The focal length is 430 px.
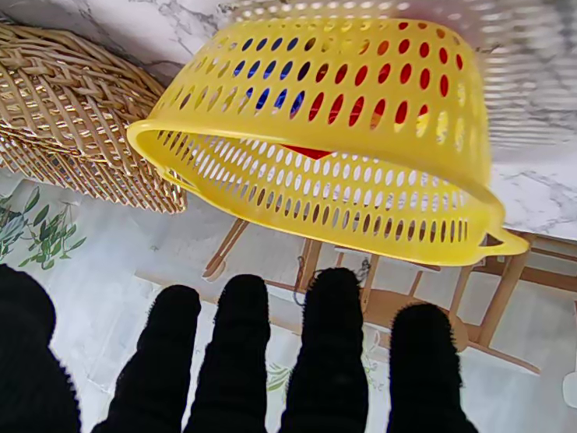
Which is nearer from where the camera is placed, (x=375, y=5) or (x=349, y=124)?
(x=349, y=124)

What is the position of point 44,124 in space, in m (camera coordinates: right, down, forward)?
(-0.142, -0.055, 0.232)

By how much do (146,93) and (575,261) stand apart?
2.082ft

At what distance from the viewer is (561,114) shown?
22.2 centimetres

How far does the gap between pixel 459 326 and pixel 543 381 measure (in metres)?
0.12

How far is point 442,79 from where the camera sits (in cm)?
16.0

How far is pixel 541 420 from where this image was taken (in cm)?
60.2

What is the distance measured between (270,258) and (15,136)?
0.44 m

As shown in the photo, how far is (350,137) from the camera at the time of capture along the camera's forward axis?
143 millimetres

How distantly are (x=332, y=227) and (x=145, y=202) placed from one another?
8.29 inches

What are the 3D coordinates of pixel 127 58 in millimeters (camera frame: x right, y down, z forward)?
(-106, -104, 274)

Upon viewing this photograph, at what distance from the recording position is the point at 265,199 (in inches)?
12.03

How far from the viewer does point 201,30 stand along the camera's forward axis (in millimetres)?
225

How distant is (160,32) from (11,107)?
96 mm

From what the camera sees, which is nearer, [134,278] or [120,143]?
[120,143]

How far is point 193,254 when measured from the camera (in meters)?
0.78

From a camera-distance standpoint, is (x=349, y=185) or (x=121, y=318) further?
(x=121, y=318)

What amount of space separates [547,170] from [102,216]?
790 millimetres

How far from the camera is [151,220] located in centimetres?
82.1

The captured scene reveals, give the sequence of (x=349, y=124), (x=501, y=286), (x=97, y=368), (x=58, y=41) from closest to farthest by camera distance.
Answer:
(x=349, y=124), (x=58, y=41), (x=501, y=286), (x=97, y=368)

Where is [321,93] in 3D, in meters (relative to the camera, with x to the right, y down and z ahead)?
(0.010, -0.042, 0.155)

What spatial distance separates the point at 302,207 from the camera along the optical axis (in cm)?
30.2

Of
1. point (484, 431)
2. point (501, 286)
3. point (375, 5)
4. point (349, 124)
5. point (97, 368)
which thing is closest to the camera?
point (349, 124)
